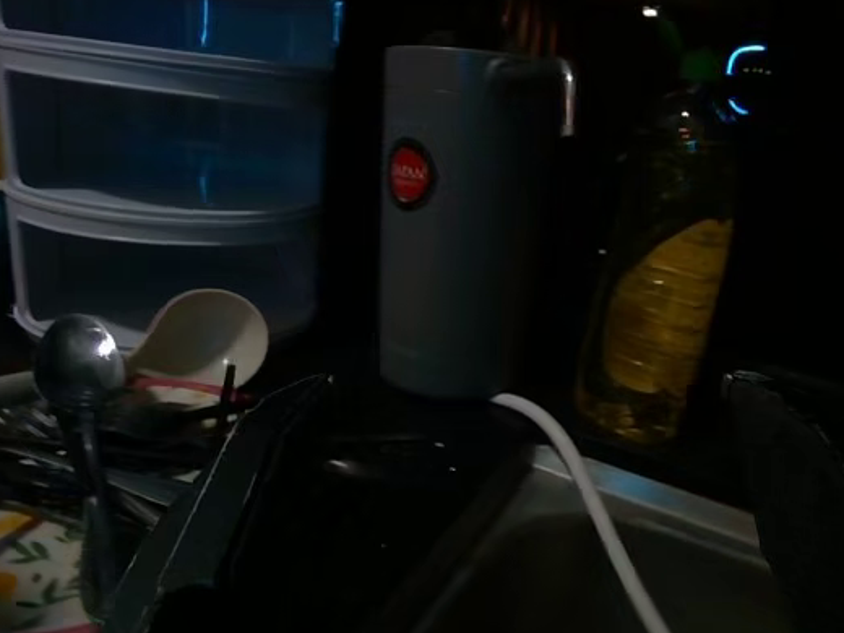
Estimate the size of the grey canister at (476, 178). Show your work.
Real size ≈ 23.6 cm
Endpoints: (470, 396), (480, 50)
Size in the image = sqrt((480 - 470)^2 + (396 - 50)^2) = 346 px
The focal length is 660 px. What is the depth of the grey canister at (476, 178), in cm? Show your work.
Distance = focal length * real size / size in the image = 660 * 23.6 / 346 = 45.0 cm
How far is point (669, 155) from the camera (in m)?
0.427
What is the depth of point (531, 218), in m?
0.453
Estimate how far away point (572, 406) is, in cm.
49.8
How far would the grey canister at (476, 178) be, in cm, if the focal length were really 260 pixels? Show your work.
Distance = focal length * real size / size in the image = 260 * 23.6 / 346 = 17.7 cm
